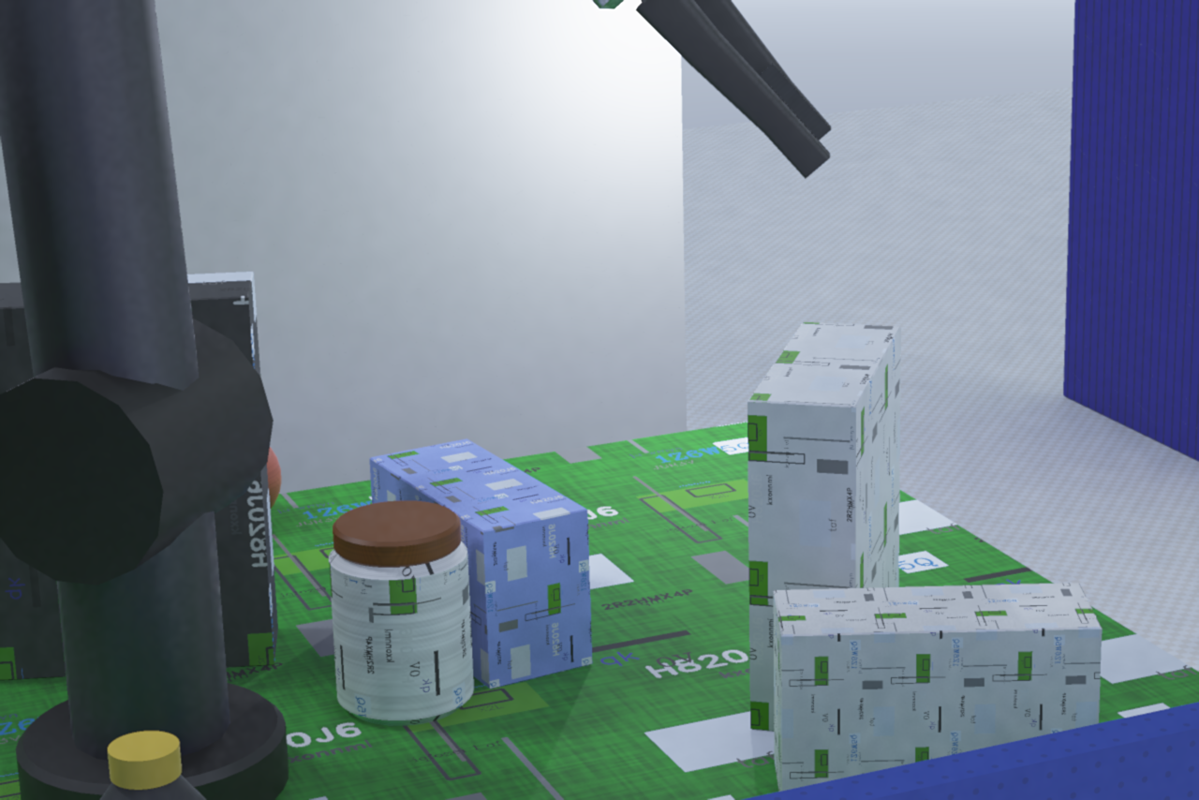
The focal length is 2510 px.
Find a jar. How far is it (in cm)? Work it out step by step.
Location: (401, 613)
Opposite edges: (394, 501), (408, 724)
Size in pixels = √((408 − 394)² + (724 − 501)²) = 223 px
Actual size ≈ 12.5 cm
Distance from the camera = focal length × actual size ÷ size in pixels = 2510 × 12.5 ÷ 223 = 140.7 cm
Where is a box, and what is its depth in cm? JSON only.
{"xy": [821, 478], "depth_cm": 132.3}
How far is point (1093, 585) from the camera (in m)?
3.381
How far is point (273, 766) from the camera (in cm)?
129.8
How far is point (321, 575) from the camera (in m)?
1.618
